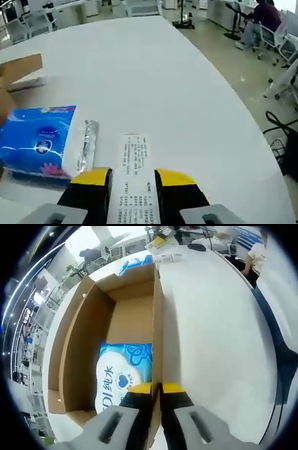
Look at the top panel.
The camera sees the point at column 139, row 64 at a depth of 0.40m.
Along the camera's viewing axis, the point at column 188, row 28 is 2.93m out.
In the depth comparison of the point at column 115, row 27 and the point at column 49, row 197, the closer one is the point at column 49, row 197.
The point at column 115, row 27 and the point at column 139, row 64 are 0.41m apart.
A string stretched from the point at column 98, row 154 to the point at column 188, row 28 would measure 3.42m.
